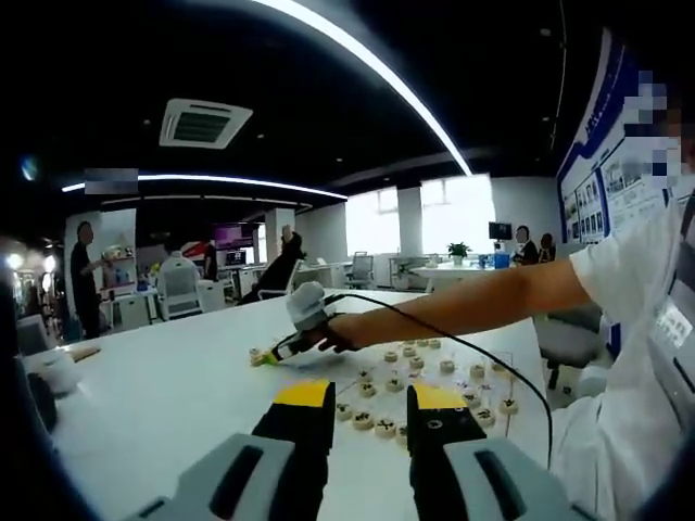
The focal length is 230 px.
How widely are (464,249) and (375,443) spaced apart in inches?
133.06

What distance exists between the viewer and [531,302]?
27.7cm

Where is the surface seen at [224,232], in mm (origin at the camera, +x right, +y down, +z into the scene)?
(-2039, -699, 2862)

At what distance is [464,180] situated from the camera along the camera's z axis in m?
4.328

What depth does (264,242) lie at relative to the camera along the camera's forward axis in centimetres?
661.7

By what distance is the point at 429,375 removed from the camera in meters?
0.362

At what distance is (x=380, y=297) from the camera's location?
1.057 meters

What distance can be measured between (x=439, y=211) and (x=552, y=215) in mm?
2551

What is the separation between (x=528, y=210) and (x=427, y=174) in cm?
238.1

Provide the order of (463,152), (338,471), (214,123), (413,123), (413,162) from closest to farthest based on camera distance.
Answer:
(338,471) → (214,123) → (413,123) → (463,152) → (413,162)

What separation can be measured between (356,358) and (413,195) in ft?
17.136

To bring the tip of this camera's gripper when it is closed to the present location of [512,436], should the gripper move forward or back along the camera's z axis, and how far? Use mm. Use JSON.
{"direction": "forward", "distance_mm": 53}

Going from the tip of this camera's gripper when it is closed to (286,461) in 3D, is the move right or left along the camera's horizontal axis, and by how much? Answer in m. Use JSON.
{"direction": "left", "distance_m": 0.021}

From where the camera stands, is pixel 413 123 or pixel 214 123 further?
pixel 413 123

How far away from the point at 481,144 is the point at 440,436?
4.457 m

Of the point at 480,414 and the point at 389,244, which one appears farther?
the point at 389,244

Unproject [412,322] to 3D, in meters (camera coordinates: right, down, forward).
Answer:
(0.077, 0.067, 0.356)

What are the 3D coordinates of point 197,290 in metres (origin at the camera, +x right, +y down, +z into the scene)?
(-1.878, 0.109, 2.093)

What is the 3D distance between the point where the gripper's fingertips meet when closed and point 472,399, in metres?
0.231

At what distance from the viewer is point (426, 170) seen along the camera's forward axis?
15.090ft

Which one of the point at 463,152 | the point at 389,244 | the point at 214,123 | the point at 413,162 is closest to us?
the point at 214,123

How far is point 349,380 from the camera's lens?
0.366 metres

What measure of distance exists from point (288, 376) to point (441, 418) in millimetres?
370

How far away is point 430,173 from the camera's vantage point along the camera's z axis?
4.626 meters

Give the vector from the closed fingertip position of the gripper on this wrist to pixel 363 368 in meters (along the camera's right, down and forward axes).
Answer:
(0.002, 0.113, 0.283)

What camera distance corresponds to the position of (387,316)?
14.80 inches

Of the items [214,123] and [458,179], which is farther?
[458,179]
